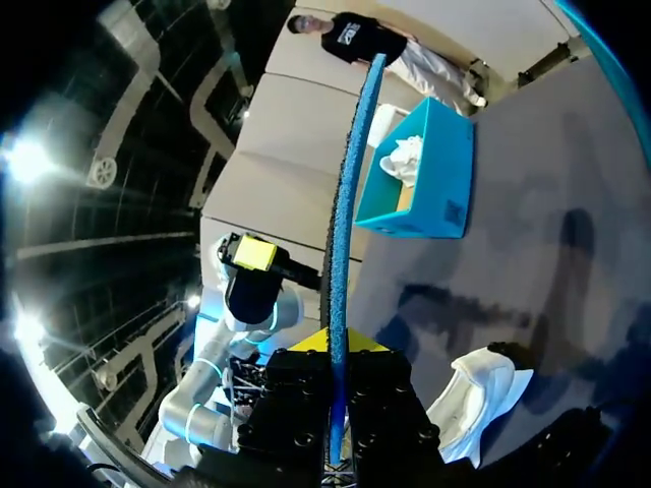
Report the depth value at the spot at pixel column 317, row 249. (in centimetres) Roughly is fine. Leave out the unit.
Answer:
169
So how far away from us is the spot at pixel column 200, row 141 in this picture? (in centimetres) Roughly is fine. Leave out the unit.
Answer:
371
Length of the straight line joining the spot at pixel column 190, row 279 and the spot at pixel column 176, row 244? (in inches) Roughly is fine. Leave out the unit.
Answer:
48
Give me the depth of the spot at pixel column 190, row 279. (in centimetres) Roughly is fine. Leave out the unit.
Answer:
491
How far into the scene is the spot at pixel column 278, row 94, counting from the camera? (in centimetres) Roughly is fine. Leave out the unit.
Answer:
148
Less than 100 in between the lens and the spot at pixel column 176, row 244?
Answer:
no
